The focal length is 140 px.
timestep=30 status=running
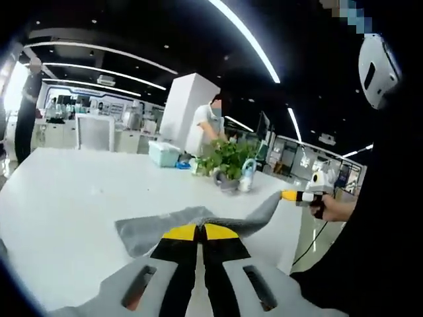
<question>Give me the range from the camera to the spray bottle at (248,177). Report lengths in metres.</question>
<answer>0.836 metres</answer>
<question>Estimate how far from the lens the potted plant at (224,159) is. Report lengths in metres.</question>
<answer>0.852 metres</answer>
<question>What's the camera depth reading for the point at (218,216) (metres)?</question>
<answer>0.492 metres</answer>
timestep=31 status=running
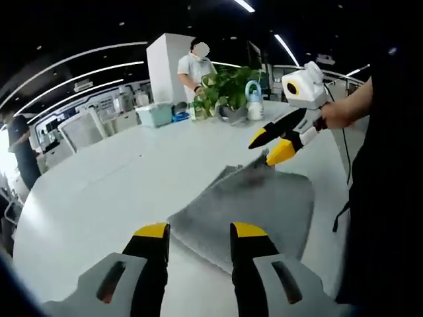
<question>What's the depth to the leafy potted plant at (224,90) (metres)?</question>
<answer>0.634 metres</answer>
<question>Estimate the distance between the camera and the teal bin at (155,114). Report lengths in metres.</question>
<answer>0.734 metres</answer>
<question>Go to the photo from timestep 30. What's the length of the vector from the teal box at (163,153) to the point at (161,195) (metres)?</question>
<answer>0.401 metres</answer>
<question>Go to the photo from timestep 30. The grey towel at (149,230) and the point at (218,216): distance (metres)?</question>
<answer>0.272 metres</answer>
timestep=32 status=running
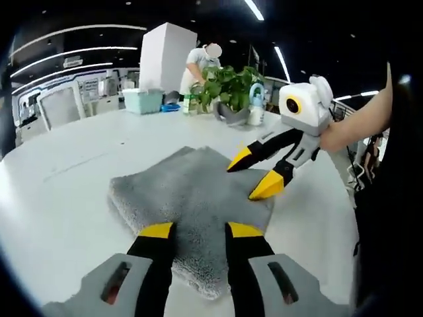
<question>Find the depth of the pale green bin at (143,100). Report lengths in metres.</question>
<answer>0.596 metres</answer>
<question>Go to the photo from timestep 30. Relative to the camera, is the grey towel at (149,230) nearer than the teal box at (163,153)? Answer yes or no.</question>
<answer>yes</answer>
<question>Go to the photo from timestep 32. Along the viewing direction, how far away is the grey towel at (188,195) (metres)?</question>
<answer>0.141 metres</answer>
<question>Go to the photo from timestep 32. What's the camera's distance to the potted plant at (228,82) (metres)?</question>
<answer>0.554 metres</answer>
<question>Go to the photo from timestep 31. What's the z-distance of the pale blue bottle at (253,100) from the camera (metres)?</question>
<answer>0.623 metres</answer>
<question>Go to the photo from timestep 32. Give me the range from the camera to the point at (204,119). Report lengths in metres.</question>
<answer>0.611 metres</answer>
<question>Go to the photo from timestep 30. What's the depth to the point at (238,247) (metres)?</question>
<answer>0.071 metres</answer>
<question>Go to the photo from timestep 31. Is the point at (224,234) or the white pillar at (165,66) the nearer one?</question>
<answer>the point at (224,234)</answer>
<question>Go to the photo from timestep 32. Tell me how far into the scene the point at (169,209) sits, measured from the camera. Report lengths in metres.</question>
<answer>0.125 metres</answer>
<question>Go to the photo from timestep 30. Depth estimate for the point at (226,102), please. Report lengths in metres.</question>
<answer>1.655 metres</answer>
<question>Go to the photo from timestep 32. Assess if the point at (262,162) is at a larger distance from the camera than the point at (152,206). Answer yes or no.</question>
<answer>yes</answer>
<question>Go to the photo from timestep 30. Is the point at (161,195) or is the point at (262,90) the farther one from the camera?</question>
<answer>the point at (262,90)</answer>
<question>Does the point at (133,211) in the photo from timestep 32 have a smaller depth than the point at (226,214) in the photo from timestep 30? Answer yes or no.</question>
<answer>yes</answer>
